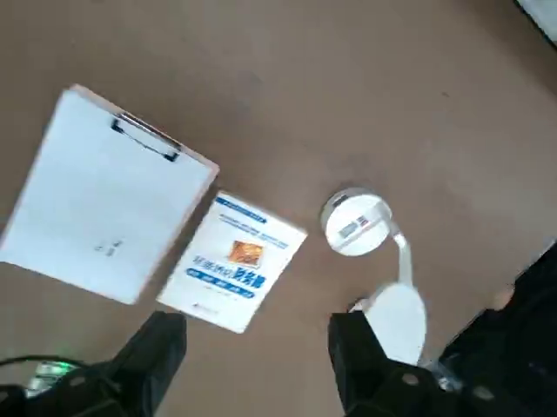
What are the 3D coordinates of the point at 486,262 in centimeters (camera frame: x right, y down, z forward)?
(43.1, 10.7, 70.3)

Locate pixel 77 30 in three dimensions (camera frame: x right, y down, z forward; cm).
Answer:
(-25.4, -22.6, 41.6)

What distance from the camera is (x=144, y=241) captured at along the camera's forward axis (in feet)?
1.799

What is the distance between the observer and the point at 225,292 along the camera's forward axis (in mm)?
608

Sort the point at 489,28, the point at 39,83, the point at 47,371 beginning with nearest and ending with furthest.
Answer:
the point at 39,83 < the point at 489,28 < the point at 47,371

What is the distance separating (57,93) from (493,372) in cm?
117.4

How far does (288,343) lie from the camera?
0.710 m

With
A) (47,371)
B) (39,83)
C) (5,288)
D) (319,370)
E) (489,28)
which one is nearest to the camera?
(39,83)

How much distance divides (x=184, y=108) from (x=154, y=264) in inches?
10.51

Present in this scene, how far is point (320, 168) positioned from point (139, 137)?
27.7cm

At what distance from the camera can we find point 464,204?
2.062 feet

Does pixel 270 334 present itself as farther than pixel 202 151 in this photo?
Yes

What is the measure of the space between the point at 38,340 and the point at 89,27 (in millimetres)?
541

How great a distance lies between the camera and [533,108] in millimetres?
565

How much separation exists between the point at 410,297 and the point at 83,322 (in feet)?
1.835

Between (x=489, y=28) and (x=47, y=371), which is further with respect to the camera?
(x=47, y=371)

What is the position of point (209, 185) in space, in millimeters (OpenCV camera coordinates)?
(-112, -42, 527)

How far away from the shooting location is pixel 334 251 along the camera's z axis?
625mm

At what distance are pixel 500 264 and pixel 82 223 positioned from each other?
80.7 cm

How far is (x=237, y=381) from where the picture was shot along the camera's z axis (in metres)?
0.736

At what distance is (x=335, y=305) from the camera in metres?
0.684

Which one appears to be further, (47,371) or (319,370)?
(319,370)

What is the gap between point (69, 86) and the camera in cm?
44.0
